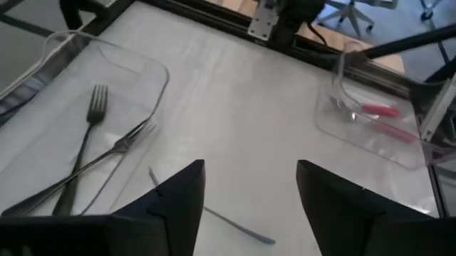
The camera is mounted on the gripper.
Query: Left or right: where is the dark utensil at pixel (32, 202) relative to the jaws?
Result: Left for the dark utensil at pixel (32, 202).
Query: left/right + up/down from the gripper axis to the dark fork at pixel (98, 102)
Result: Aligning the claw with the dark fork at pixel (98, 102) in the end effector's frame takes 0.242 metres to the left and 0.035 metres down.
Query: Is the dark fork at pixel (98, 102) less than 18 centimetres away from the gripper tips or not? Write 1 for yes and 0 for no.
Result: 0
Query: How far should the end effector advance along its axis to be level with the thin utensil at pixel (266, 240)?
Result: 0.154 metres in the pointing direction.
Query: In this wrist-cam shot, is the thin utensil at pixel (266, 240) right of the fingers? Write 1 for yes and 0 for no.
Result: 1
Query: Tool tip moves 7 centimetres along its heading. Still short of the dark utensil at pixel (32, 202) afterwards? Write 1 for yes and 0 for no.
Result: 1
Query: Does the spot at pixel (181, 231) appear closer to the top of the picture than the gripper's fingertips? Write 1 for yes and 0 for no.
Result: 0.
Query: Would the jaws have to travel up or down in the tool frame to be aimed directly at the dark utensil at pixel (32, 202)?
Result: The gripper should go down.
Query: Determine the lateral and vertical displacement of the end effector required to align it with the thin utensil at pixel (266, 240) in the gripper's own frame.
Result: The gripper should go 0.041 metres to the right and 0.201 metres down.
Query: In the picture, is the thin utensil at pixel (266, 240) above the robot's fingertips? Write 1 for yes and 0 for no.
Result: 0.
